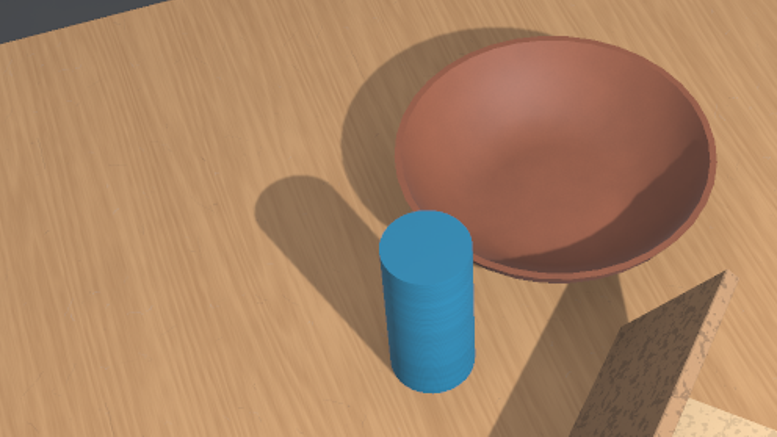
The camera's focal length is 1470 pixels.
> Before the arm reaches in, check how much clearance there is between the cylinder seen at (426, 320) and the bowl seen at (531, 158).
1.1cm
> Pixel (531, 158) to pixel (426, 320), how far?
13.9cm
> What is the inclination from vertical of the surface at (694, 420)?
90°
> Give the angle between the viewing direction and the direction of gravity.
39°
